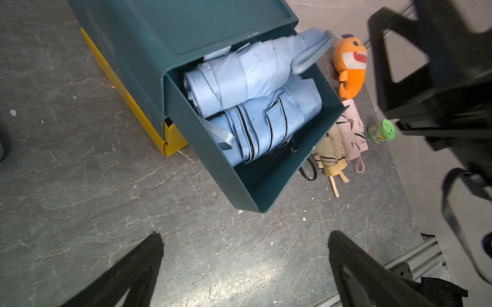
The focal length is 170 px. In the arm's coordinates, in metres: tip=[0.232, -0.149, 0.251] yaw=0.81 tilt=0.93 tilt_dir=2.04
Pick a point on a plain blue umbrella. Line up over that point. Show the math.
Plain blue umbrella: pixel (239, 76)
Going straight down, the gripper lands at: (188, 229)
Gap right in the image ≈ 0.003 m
Gap up in the image ≈ 0.131 m
Image right, in the arm's axes = (cos(yaw), sin(yaw)) = (cos(0.81), sin(0.81)) = (0.689, 0.724)
Image up, in the arm's axes = (-sin(yaw), cos(yaw)) = (-0.724, 0.689)
Move = gap right * image right + gap up * image up = 0.003 * (0.689, 0.724) + 0.131 * (-0.724, 0.689) = (-0.093, 0.092) m
New position = tip + move = (0.232, -0.149) + (-0.093, 0.092) = (0.139, -0.057) m
Distance to move = sqrt((-0.093)^2 + 0.092^2) = 0.131 m
Lined up to begin with (within 0.02 m)? 0.131 >= 0.02, so no
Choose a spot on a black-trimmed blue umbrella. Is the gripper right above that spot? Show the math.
Black-trimmed blue umbrella: pixel (266, 127)
Going straight down, the gripper lands at: (188, 229)
Gap right in the image ≈ 0.043 m
Gap up in the image ≈ 0.099 m
Image right, in the arm's axes = (cos(yaw), sin(yaw)) = (cos(0.81), sin(0.81)) = (0.689, 0.724)
Image up, in the arm's axes = (-sin(yaw), cos(yaw)) = (-0.724, 0.689)
Move = gap right * image right + gap up * image up = 0.043 * (0.689, 0.724) + 0.099 * (-0.724, 0.689) = (-0.042, 0.099) m
New position = tip + move = (0.232, -0.149) + (-0.042, 0.099) = (0.190, -0.050) m
Distance to move = sqrt((-0.042)^2 + 0.099^2) = 0.108 m
Lined up (within 0.02 m)? 0.108 >= 0.02, so no
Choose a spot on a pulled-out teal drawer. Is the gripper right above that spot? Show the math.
Pulled-out teal drawer: pixel (266, 197)
Going straight down, the gripper lands at: (188, 229)
Gap right in the image ≈ 0.038 m
Gap up in the image ≈ 0.031 m
Image right, in the arm's axes = (cos(yaw), sin(yaw)) = (cos(0.81), sin(0.81)) = (0.689, 0.724)
Image up, in the arm's axes = (-sin(yaw), cos(yaw)) = (-0.724, 0.689)
Move = gap right * image right + gap up * image up = 0.038 * (0.689, 0.724) + 0.031 * (-0.724, 0.689) = (0.004, 0.049) m
New position = tip + move = (0.232, -0.149) + (0.004, 0.049) = (0.236, -0.100) m
Distance to move = sqrt(0.004^2 + 0.049^2) = 0.049 m
Lined up (within 0.02 m)? 0.049 >= 0.02, so no
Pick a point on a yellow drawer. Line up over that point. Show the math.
Yellow drawer: pixel (170, 135)
Going straight down, the gripper lands at: (188, 229)
Gap right in the image ≈ -0.050 m
Gap up in the image ≈ 0.108 m
Image right, in the arm's axes = (cos(yaw), sin(yaw)) = (cos(0.81), sin(0.81)) = (0.689, 0.724)
Image up, in the arm's axes = (-sin(yaw), cos(yaw)) = (-0.724, 0.689)
Move = gap right * image right + gap up * image up = -0.050 * (0.689, 0.724) + 0.108 * (-0.724, 0.689) = (-0.113, 0.038) m
New position = tip + move = (0.232, -0.149) + (-0.113, 0.038) = (0.119, -0.111) m
Distance to move = sqrt((-0.113)^2 + 0.038^2) = 0.119 m
Lined up to begin with (within 0.02 m)? 0.119 >= 0.02, so no
